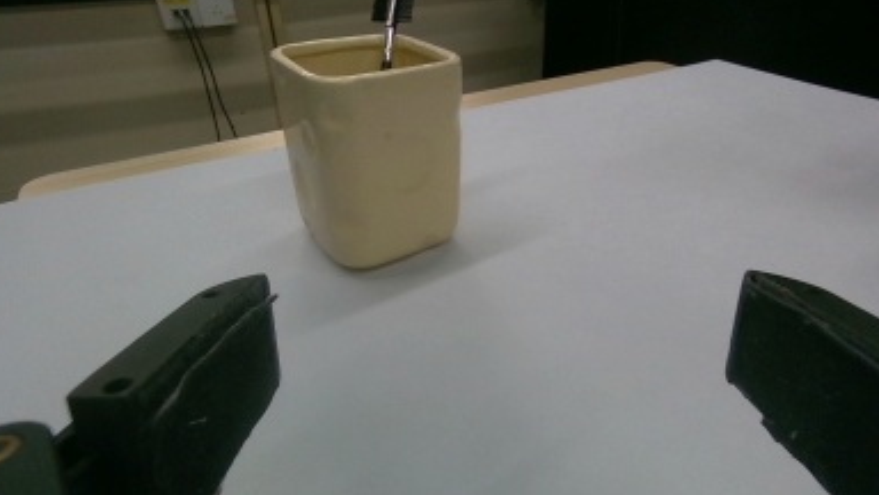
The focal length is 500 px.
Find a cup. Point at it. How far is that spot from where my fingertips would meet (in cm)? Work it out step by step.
Where the fingertips would meet: pixel (496, 294), depth ≈ 11.4 cm
Cup: pixel (367, 147), depth ≈ 23.8 cm
Ahead = object depth - fingertip depth = 23.8 - 11.4 = 12.4 cm
Right of the fingertips ≈ -5.1 cm
Down from the fingertips ≈ -6.2 cm
Distance = √(ahead² + right² + down²) = √(12.4² + (-5.1)² + (-6.2)²) = 14.8 cm
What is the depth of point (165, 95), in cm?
127.9
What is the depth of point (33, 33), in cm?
108.8
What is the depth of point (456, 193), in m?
0.291
